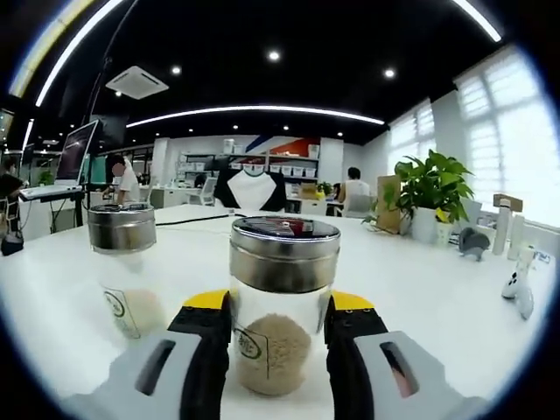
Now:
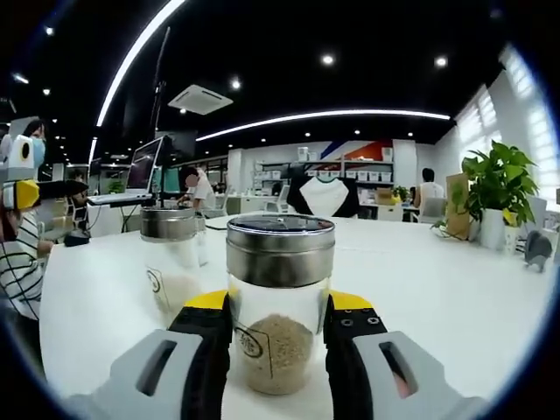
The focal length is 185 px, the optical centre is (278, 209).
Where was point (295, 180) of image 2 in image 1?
[222, 173]
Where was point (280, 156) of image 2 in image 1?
[205, 147]
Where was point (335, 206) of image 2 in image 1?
[262, 200]
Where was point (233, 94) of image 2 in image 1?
[171, 79]
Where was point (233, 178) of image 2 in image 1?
[157, 169]
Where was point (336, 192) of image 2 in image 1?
[264, 186]
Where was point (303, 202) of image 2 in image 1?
[230, 195]
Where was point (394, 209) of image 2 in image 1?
[318, 203]
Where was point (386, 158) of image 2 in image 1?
[312, 155]
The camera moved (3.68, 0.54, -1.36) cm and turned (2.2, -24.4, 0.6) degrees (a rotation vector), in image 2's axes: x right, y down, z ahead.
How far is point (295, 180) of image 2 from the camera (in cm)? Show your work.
Match in image 1: (222, 173)
Lens distortion: small
Without the rotation = (222, 173) rotated by (-2.2, 24.4, -0.6) degrees = (302, 182)
Parallax in x = 302 - 295 = 7 px, too small to triangulate
Depth ≈ 123.4 cm
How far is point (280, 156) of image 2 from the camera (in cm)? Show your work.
Match in image 1: (205, 147)
Lens distortion: too large to triangulate
Depth ≈ 576.7 cm
